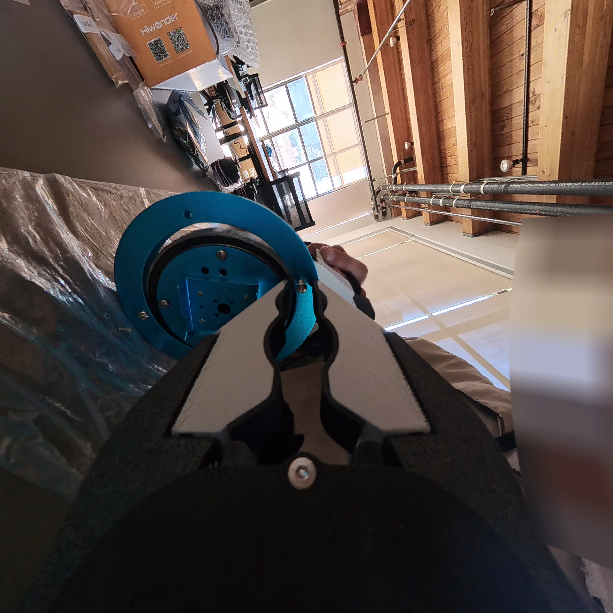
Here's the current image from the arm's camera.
(1) Please determine how far apart the spot at (386, 451) and the spot at (269, 67) are. I need it in m.
Solution: approximately 6.5 metres
(2) Which has the larger distance to the camera, the spot at (84, 132) or the spot at (58, 288)?
Solution: the spot at (84, 132)
(3) At what distance from the camera does the spot at (262, 39) appear in m?
Solution: approximately 4.6 metres
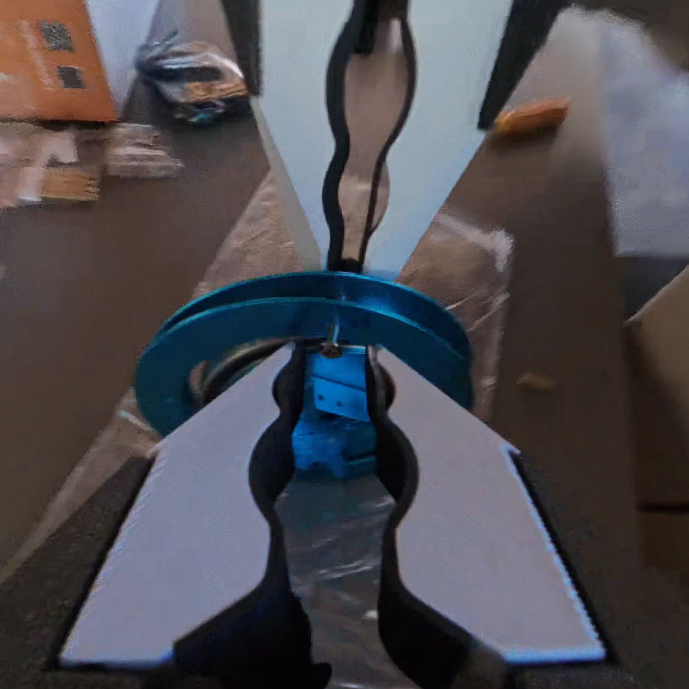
(4) Please determine how far apart the spot at (124, 28) and the spot at (580, 141) are. I need it in m.
Solution: approximately 0.4 metres
(5) Which has the larger distance to the camera, the spot at (124, 28) or the spot at (678, 208)?
Solution: the spot at (678, 208)
(6) At what distance from the camera does the spot at (107, 329) appear in m?
Solution: approximately 0.3 metres
